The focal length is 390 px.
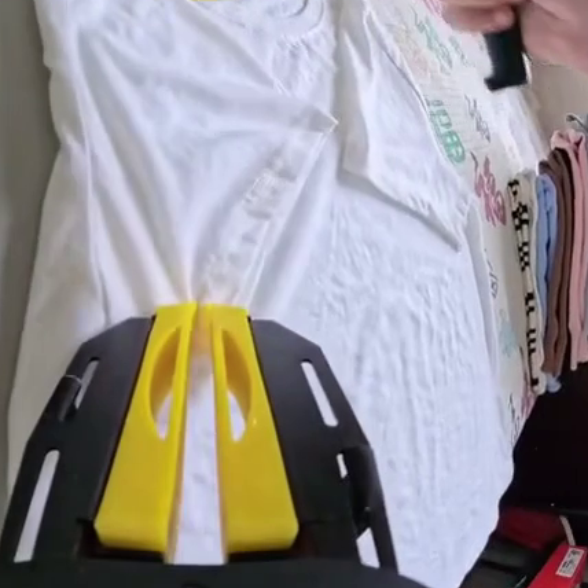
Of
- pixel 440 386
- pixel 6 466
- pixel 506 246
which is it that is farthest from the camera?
pixel 506 246

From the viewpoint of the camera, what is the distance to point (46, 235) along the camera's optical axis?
0.13m

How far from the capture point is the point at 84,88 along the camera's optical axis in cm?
14.3

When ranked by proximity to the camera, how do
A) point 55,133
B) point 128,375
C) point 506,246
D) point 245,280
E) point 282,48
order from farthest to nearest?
point 506,246, point 282,48, point 245,280, point 55,133, point 128,375

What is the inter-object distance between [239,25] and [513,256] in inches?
20.55

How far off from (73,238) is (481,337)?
0.40 metres

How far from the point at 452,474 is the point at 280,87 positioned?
1.158 ft

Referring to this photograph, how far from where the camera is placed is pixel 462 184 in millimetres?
388

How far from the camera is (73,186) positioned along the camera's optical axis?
13.6 centimetres

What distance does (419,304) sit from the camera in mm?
306

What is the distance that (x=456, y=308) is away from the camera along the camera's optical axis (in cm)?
35.5

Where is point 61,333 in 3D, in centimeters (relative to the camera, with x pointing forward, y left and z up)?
(12.9, 8.9, -1.5)

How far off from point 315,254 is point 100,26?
0.577 feet

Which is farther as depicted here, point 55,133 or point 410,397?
point 410,397

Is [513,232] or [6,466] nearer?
[6,466]

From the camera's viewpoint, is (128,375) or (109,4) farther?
(109,4)

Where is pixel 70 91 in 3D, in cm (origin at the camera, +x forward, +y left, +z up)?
(13.6, 9.3, 9.1)

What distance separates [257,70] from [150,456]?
0.769ft

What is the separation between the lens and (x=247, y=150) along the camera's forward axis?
21.2 centimetres

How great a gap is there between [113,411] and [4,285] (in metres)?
0.09

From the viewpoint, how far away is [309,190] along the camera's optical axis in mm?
237

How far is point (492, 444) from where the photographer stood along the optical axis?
422 mm

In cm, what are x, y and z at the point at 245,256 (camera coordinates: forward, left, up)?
(20.0, 2.5, 2.0)
